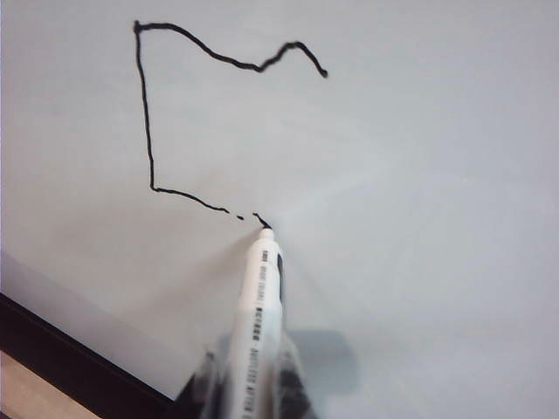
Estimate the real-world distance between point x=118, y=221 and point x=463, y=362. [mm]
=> 193
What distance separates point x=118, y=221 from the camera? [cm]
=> 23.3
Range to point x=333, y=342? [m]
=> 0.198
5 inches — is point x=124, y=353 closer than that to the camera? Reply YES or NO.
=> NO.
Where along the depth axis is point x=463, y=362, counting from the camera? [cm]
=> 16.8
